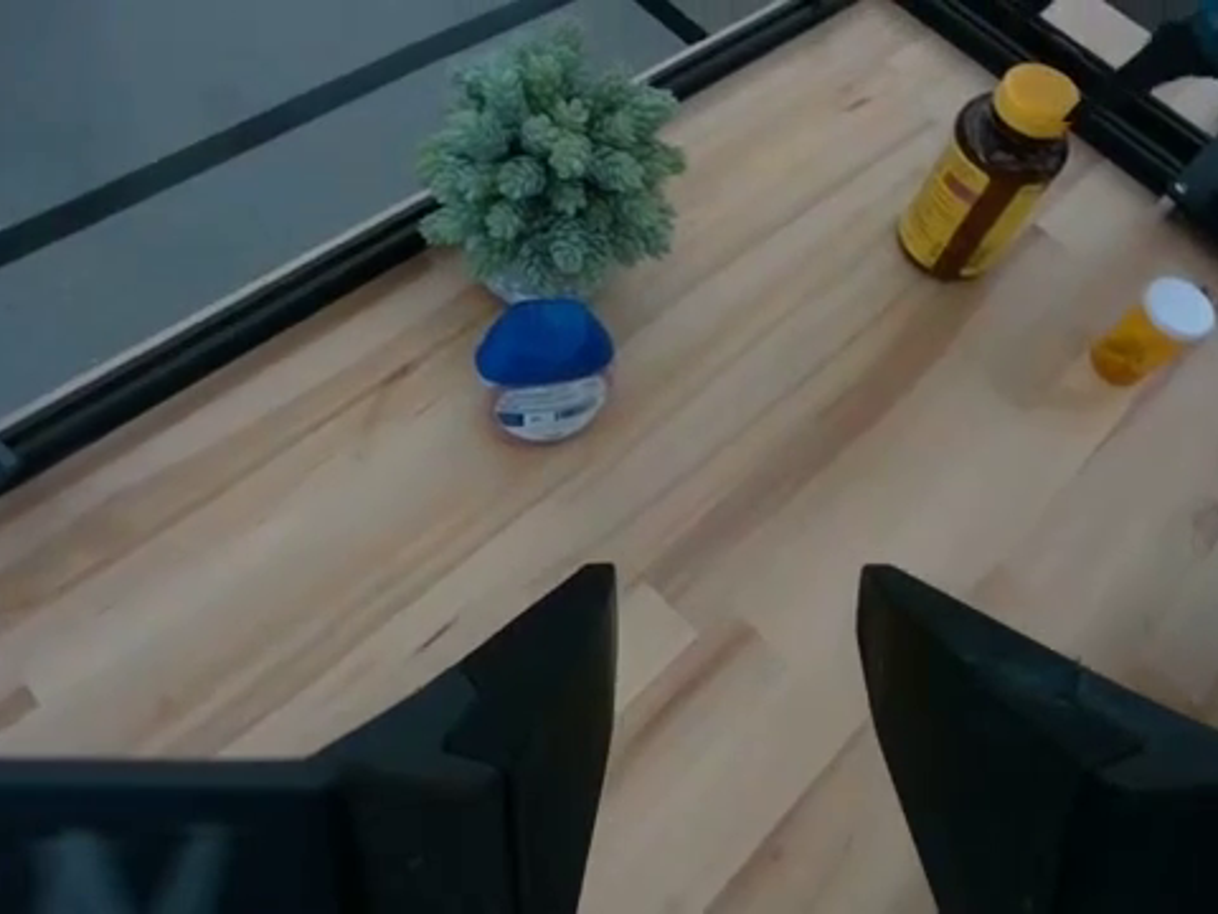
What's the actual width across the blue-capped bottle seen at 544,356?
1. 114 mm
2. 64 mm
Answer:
2
